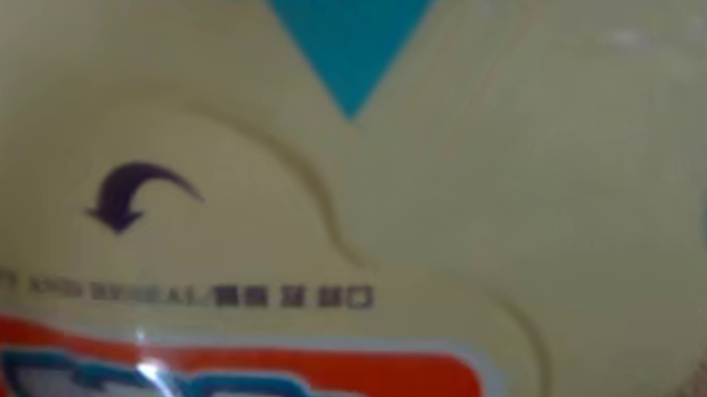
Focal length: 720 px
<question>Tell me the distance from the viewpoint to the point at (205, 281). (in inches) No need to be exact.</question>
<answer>It's about 2 in away.</answer>
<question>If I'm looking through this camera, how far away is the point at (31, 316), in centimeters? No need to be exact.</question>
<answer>Its depth is about 5 cm.</answer>
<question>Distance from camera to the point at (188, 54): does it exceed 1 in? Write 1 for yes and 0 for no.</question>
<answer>1</answer>
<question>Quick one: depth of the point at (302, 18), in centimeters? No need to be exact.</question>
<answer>I'd say 5 cm.</answer>
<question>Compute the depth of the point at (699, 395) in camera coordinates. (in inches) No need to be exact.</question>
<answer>I'd say 4 in.</answer>
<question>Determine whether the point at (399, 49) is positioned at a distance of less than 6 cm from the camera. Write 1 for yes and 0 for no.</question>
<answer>1</answer>
